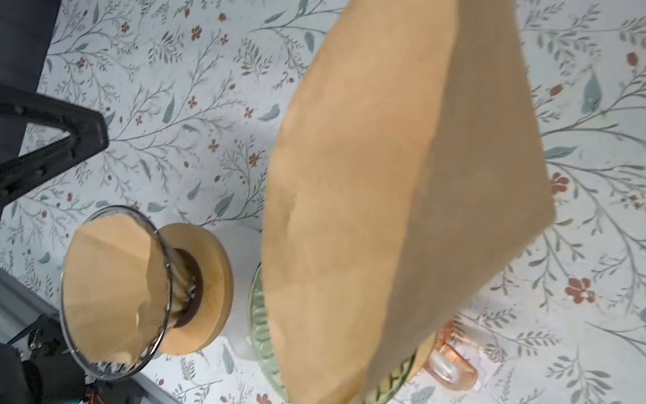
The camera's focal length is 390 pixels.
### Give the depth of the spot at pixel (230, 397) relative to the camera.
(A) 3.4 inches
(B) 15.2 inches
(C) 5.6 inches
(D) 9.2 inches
(B) 15.2 inches

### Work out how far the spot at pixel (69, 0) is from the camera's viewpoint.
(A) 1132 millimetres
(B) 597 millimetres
(B) 597 millimetres

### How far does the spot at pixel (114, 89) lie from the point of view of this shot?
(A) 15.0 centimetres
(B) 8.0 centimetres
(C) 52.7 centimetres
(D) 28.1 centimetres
(C) 52.7 centimetres

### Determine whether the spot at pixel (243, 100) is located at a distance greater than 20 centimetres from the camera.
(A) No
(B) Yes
(B) Yes

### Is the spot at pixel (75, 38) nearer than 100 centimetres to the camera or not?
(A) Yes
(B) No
(A) Yes

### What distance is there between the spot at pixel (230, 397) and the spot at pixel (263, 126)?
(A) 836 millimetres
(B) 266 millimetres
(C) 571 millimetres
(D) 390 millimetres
(B) 266 millimetres

